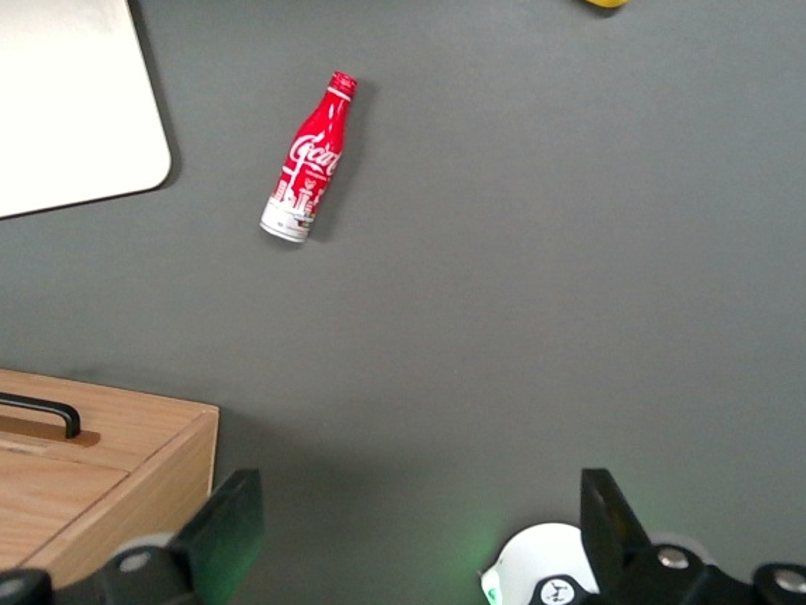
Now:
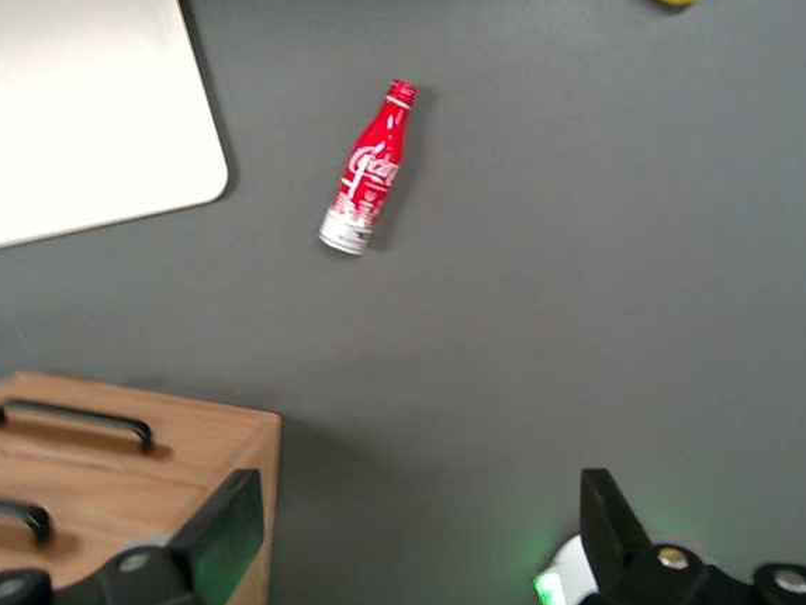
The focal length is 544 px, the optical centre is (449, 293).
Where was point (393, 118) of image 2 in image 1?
[334, 109]
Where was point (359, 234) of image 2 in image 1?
[299, 221]
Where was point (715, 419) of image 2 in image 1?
[653, 413]
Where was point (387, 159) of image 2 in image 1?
[327, 148]
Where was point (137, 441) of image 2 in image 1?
[62, 425]
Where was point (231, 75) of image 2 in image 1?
[176, 64]
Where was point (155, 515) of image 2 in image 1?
[71, 496]
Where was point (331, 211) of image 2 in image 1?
[271, 199]
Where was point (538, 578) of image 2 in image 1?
[482, 577]
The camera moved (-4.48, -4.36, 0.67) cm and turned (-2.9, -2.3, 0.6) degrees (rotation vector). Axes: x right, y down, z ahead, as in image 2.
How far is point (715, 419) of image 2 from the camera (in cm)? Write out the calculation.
Same point in image 1: (653, 413)
Lens distortion: small
With the camera's turn undone = (653, 413) rotated by (2.9, 2.3, -0.6) degrees = (677, 384)
Disparity in x = 677 - 715 = -38 px
Pixels from centre = 677 - 449 = 228 px
Depth = (focal length * move right - pixels from centre * move ahead) / disparity = (544 * (-4.48) - 228 * 0.67) / (-38) = (-2437.12 - 152.76) / (-38) = -2589.88 / (-38) = 68.2 cm
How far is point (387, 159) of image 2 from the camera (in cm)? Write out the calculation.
Same point in image 1: (327, 148)
Lens distortion: small
With the camera's turn undone = (327, 148) rotated by (2.9, 2.3, -0.6) degrees = (346, 121)
Disparity in x = 346 - 387 = -41 px
Pixels from centre = 346 - 449 = -103 px
Depth = (focal length * move right - pixels from centre * move ahead) / disparity = (544 * (-4.48) - (-103) * 0.67) / (-41) = (-2437.12 - (-69.01)) / (-41) = -2368.11 / (-41) = 57.8 cm
